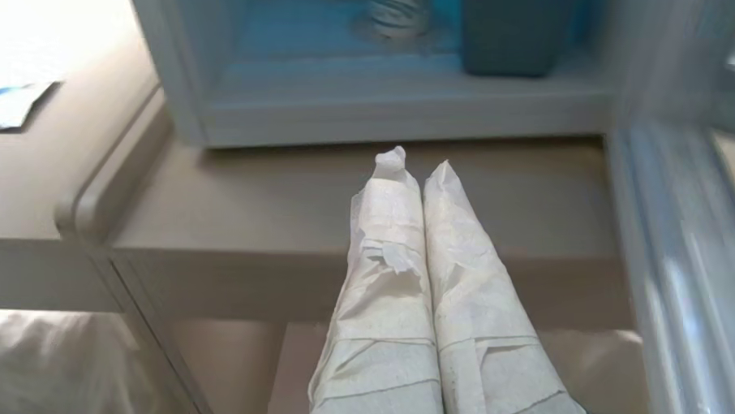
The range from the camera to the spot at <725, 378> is 21.4 cm.
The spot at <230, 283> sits 40.3 cm from the camera.
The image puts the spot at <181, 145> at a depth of 47.1 cm.
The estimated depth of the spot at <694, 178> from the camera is 30.0 cm.
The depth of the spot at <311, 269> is 38.2 cm.
